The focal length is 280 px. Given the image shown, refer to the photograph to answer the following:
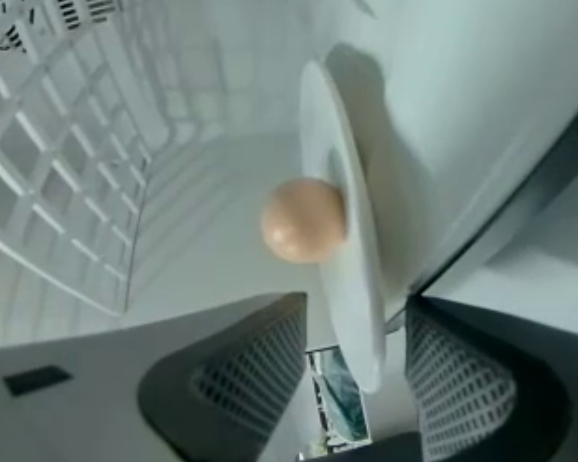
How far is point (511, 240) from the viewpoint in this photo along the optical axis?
104mm

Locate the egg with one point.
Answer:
[305, 219]

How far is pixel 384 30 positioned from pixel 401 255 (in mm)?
76

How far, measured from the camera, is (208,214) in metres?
0.24

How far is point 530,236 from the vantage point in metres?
0.09

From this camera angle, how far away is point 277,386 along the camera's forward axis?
10.6 centimetres

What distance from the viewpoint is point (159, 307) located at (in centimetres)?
21.0

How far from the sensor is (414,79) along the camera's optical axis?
54 millimetres

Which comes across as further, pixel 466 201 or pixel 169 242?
pixel 169 242

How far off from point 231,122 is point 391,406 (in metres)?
0.35

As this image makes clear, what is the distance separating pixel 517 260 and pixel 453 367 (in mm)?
64

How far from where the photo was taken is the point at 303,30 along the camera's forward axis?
0.19m

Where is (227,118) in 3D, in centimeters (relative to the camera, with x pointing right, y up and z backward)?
(-6.4, 10.7, -26.7)

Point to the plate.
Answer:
(360, 187)

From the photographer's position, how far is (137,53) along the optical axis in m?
0.20

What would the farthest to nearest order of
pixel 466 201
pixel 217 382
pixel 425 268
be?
pixel 425 268, pixel 217 382, pixel 466 201

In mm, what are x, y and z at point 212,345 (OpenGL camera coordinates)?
(-21, -30, -77)

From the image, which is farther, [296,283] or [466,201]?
[296,283]

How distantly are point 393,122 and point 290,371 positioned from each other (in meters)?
0.10
